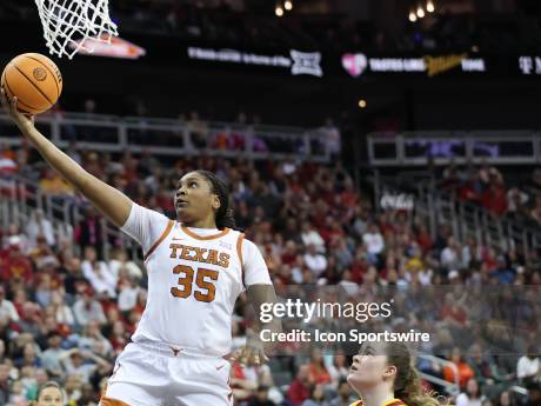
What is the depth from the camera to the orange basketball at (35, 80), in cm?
625.8
